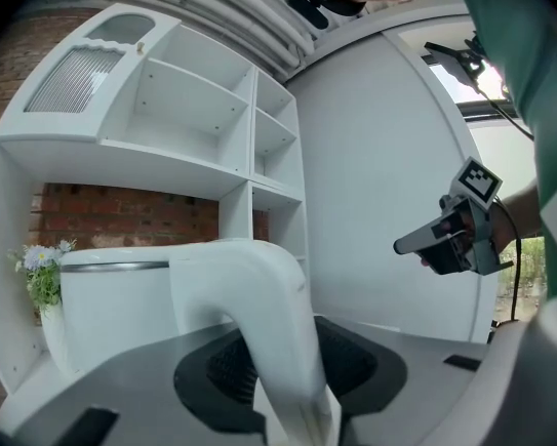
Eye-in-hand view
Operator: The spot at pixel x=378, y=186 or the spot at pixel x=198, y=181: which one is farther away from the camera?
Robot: spot at pixel x=378, y=186
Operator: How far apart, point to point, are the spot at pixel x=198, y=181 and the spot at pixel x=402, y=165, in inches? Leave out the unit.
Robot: 36.5
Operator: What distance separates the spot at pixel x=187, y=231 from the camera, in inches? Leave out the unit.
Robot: 23.8
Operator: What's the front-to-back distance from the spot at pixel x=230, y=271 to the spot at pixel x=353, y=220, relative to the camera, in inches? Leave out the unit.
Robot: 29.4
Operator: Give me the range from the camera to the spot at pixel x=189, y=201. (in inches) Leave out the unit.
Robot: 24.6
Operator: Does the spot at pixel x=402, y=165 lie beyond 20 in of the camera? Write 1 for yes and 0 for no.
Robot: 1
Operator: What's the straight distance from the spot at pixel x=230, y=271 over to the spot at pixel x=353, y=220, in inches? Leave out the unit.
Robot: 34.4
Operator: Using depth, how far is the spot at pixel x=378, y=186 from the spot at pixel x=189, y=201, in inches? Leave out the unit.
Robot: 36.7
